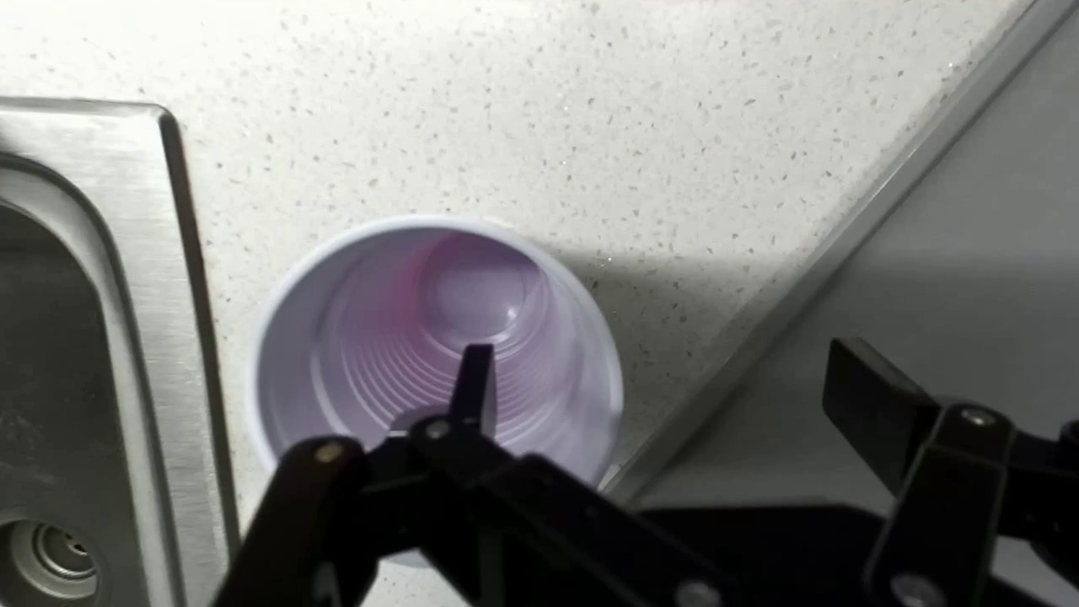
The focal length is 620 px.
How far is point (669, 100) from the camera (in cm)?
24.8
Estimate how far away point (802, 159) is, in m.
0.25
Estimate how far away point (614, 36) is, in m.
0.24
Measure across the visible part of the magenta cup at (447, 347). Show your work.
Actual size ≈ 8.5 cm
Opposite edges: (256, 338), (616, 355)
Size in pixels = √((616 − 256)² + (355 − 338)²) = 360 px
